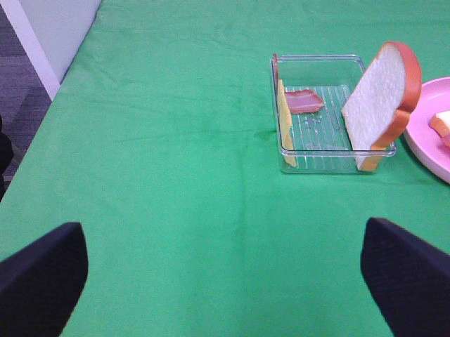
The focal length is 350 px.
**From the wrist camera's view, which side of the bacon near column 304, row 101 faces away from the gripper: left or right?**
right

**If a plan requires the bacon to be left of the gripper in the camera view, is that requirement met?**
no

